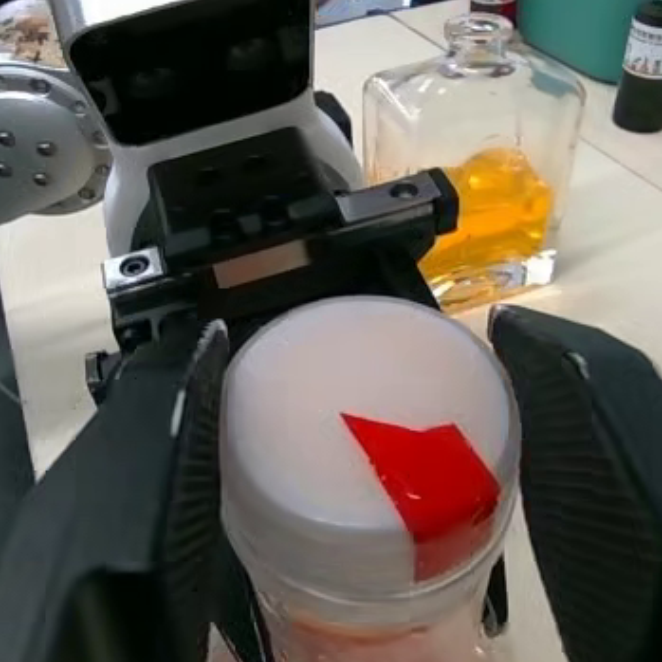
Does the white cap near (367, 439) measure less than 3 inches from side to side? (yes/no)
yes
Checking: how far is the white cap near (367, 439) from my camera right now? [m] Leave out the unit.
0.086
